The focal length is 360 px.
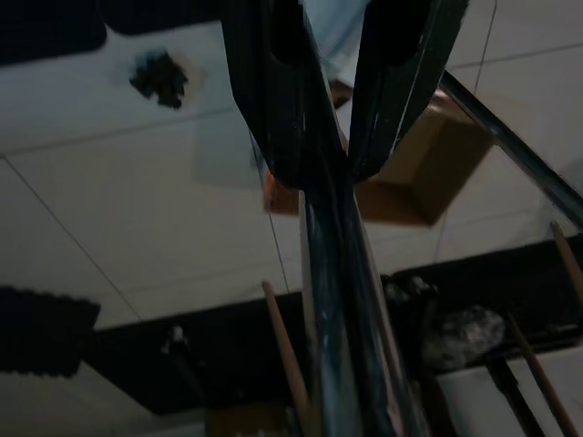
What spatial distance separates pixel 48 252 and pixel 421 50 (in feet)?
3.426

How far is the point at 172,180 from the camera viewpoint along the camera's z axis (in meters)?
0.818

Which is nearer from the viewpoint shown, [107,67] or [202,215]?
[107,67]

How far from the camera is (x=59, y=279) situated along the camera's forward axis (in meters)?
0.965

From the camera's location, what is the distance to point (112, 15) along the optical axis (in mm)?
578

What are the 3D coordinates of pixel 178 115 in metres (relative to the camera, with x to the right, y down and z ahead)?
(-0.218, -0.210, 0.716)

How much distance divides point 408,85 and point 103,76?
2.327 ft

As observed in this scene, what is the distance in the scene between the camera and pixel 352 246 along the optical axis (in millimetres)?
81

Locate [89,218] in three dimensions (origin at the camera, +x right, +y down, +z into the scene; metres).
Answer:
(-0.469, -0.009, 0.850)

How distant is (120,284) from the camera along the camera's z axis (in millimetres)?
1015

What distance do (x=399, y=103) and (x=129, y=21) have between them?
2.168ft

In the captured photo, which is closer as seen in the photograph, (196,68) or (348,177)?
(348,177)

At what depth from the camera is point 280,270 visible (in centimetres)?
108.7

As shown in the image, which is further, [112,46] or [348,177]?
[112,46]

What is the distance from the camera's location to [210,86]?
0.687m

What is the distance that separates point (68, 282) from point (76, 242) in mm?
164

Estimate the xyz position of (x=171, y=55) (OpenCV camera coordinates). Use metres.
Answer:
(-0.207, -0.291, 0.636)

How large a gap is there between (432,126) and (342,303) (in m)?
0.831

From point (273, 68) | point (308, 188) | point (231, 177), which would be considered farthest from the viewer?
point (231, 177)

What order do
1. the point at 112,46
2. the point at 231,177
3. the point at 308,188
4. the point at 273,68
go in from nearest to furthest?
1. the point at 273,68
2. the point at 308,188
3. the point at 112,46
4. the point at 231,177

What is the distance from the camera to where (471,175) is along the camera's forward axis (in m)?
0.731

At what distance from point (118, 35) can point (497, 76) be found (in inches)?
29.30

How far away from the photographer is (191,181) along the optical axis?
2.707 ft
